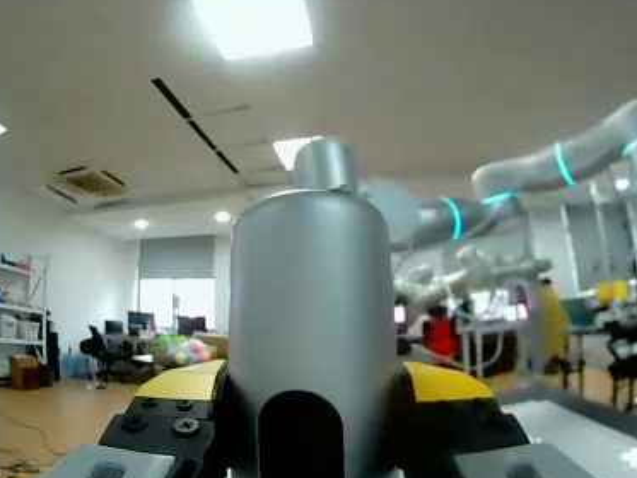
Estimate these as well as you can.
[request] Is the spot at [497, 0] out past 0.78 meters from the camera?
[reply] yes
[request] Is the spot at [156, 233] out past 9.8 meters from the camera?
[reply] no
[request] Is the spot at [552, 2] out past 3.8 meters from the camera?
[reply] no
[request] Is the spot at [468, 173] out past 2 meters from the camera?
[reply] yes
[request] Is the spot at [108, 180] out past 7 meters from the camera?
[reply] no
[request] Please determine whether the spot at [578, 458] is closer to the camera than the spot at [601, 287].
[reply] yes
[request] What is the direct line distance between the spot at [601, 287] and the spot at [468, 173]? (in m) Just the number.
[reply] 2.40
[request] For the log: distance between the spot at [108, 180] and the spot at [497, 0]? (in m) Just the number.
[reply] 4.27
